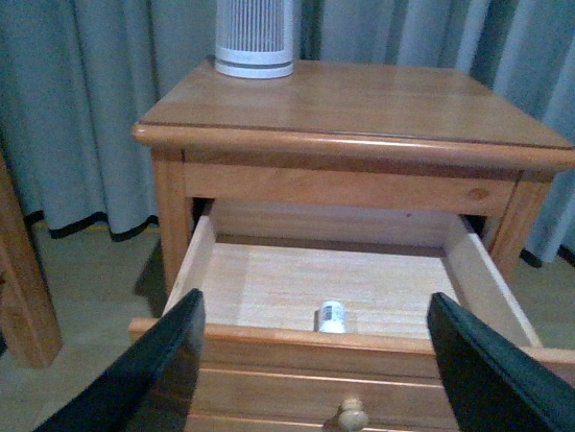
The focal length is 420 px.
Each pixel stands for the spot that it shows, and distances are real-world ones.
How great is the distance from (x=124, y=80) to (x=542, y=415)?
3.111 feet

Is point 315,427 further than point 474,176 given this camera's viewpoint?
No

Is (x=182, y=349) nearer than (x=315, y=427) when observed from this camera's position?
Yes

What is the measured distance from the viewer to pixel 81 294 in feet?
2.887

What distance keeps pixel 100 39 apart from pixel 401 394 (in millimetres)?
819

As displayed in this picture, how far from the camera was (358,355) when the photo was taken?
0.321 m

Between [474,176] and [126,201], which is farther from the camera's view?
[126,201]

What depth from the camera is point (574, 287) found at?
98.2 centimetres

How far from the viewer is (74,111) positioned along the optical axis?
92.5 centimetres

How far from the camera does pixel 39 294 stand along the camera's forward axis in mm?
686

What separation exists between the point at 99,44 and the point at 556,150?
0.796 m

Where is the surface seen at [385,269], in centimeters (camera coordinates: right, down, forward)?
(12.8, 7.0, 54.8)

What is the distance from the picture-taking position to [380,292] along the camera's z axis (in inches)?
20.07

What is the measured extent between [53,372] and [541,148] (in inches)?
31.69

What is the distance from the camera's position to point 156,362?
72 mm

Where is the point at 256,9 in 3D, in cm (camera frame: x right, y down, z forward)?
(-4.5, -29.3, 59.1)

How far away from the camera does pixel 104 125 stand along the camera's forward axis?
0.895 metres

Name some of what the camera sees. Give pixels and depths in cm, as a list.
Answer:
- small white medicine bottle [332,317]: 43.7 cm
